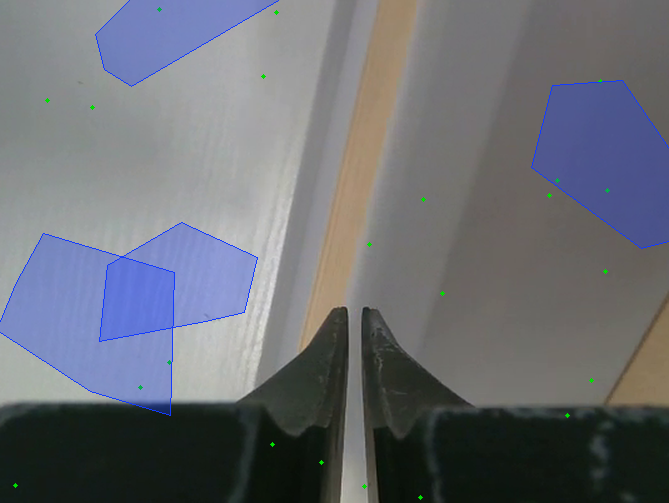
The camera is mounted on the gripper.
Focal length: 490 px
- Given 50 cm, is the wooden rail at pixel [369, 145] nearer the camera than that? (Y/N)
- Y
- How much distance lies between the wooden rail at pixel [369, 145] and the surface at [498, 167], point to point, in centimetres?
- Best guess: 6.3 cm.
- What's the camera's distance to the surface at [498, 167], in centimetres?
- Around 21.6 cm.
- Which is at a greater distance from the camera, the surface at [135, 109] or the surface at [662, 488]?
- That's the surface at [135, 109].
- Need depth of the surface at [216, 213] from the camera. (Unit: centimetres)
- Maybe 18.4 cm.
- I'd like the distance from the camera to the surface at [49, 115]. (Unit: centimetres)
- Estimated at 15.8 cm.
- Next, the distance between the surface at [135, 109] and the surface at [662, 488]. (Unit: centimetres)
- I'd say 17.2 cm.
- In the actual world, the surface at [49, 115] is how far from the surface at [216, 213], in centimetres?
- ~6.0 cm
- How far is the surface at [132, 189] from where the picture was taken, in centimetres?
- I'd say 17.3 cm.
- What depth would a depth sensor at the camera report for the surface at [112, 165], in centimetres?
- It's about 16.8 cm away.
